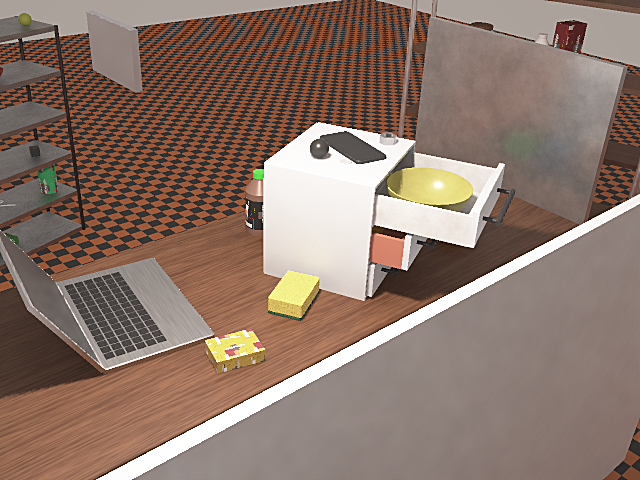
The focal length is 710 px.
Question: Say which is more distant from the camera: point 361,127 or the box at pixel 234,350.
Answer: point 361,127

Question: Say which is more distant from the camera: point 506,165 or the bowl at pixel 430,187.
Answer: point 506,165

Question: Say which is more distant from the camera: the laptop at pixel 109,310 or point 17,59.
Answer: point 17,59

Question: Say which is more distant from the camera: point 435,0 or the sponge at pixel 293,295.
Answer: point 435,0

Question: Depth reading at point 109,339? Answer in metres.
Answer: 1.27 metres

